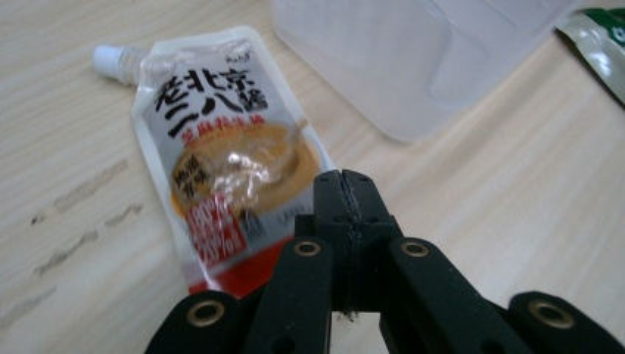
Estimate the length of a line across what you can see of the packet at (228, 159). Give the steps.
True size ≈ 8.9 cm
Edges: (155, 184), (312, 131)
Size in the image = √((312 − 155)² + (184 − 131)²) = 166 px
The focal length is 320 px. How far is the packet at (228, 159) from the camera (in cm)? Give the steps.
Depth = focal length × true size ÷ size in the image = 320 × 8.9 ÷ 166 = 17.2 cm
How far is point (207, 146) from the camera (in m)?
0.157
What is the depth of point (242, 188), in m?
0.150
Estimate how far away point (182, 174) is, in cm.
15.7
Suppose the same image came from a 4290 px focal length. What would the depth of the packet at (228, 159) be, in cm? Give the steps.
Depth = focal length × true size ÷ size in the image = 4290 × 8.9 ÷ 166 = 230.0 cm
